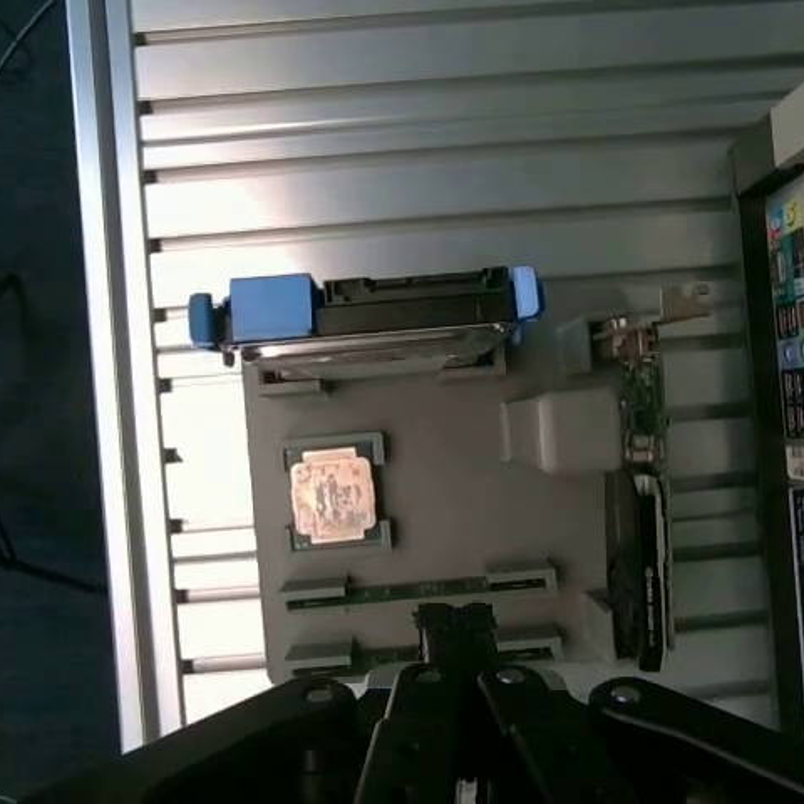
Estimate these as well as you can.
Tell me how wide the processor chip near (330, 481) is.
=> 1.7in
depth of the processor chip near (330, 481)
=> 13.8in
